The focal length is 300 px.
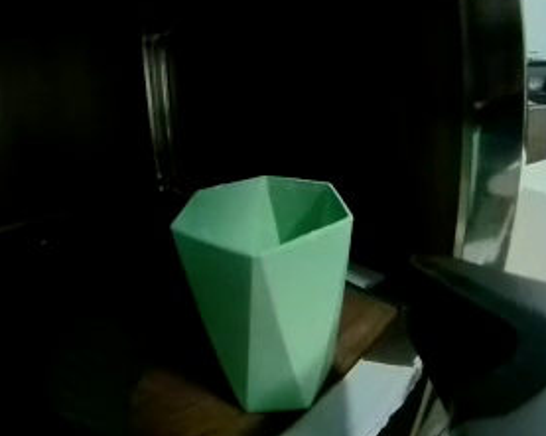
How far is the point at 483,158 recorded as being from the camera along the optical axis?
127 mm

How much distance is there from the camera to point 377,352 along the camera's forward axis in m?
0.157

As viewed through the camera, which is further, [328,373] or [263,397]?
[328,373]

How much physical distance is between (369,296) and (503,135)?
12.7cm

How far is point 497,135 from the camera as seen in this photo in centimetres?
11.7

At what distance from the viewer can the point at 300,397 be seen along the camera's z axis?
130 mm

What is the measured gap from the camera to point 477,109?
0.387 feet

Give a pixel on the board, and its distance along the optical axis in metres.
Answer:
(363, 312), 0.185 metres

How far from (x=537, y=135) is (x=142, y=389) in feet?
6.429

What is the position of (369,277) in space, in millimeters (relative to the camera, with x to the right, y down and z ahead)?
(67, 43, 210)

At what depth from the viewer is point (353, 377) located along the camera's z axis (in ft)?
0.474

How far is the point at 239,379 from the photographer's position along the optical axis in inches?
4.75

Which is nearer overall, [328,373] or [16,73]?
[328,373]

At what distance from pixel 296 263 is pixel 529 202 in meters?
1.117

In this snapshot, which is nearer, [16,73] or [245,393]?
[245,393]

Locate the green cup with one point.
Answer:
(263, 292)

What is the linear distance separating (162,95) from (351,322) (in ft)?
1.265

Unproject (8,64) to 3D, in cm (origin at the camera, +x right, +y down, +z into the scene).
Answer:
(-33.1, -16.2, 26.3)

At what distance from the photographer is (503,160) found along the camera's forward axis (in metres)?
0.120
